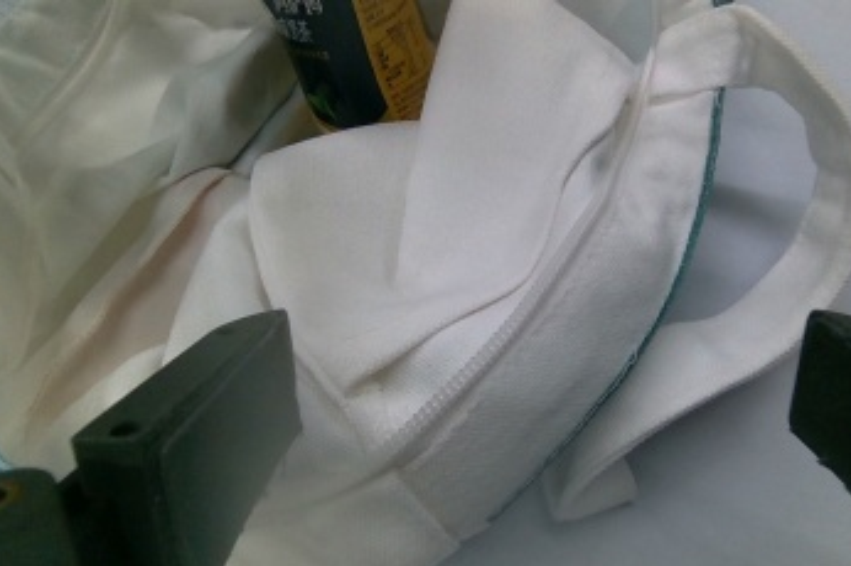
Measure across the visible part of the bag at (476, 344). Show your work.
True size: about 14.0 cm
Endpoints: (339, 134), (586, 514)
Apparent size = sqrt((586 - 339)^2 + (514 - 134)^2) = 453 px
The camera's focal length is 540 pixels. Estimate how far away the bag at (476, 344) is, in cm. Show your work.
Distance = focal length * true size / apparent size = 540 * 14.0 / 453 = 16.7 cm
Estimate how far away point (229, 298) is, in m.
0.131
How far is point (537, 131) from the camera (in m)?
0.163
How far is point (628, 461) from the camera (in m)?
0.158
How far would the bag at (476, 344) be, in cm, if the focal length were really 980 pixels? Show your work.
Distance = focal length * true size / apparent size = 980 * 14.0 / 453 = 30.3 cm
